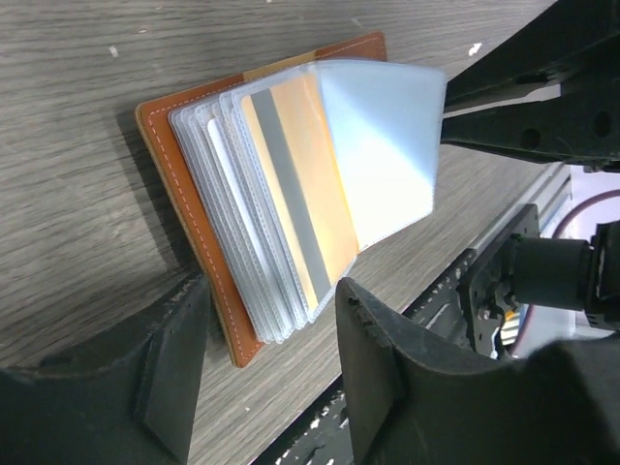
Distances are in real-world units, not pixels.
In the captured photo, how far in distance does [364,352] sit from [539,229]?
1.485ft

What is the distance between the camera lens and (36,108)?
113 mm

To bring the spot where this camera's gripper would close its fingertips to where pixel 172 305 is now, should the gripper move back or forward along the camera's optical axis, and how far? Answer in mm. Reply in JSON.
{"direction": "back", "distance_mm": 42}

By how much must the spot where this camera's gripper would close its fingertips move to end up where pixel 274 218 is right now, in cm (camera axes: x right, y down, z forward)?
(0.1, -2.4, 0.3)

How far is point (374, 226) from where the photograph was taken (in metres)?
0.206

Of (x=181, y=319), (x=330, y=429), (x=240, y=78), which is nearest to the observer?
(x=181, y=319)

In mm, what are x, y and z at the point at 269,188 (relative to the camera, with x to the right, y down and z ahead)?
(-15, -16, 149)

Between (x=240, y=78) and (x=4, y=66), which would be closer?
(x=4, y=66)

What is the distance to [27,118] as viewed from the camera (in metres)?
0.111

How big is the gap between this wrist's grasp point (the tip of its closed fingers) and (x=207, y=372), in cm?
4.6

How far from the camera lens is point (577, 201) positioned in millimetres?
645

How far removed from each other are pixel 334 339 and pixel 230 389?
7.0 centimetres

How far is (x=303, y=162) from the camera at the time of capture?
165 mm

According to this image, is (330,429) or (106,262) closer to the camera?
(106,262)

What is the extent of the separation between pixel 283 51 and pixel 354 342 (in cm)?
13.6

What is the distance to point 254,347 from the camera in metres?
0.165

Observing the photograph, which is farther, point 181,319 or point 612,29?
point 612,29

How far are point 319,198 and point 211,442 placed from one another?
0.108 meters

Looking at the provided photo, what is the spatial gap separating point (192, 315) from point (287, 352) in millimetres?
91

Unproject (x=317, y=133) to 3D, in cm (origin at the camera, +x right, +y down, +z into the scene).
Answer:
(0.3, -4.1, 17.2)

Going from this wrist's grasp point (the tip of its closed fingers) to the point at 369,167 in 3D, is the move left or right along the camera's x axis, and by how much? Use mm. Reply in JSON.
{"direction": "right", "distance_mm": 41}

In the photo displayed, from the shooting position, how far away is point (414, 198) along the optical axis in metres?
0.205

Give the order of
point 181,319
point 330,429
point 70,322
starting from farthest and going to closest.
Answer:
point 330,429
point 70,322
point 181,319

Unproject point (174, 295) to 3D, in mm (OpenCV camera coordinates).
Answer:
(-38, 18, 116)

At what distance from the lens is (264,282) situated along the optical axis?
15.3 centimetres

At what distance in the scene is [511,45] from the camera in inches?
6.44
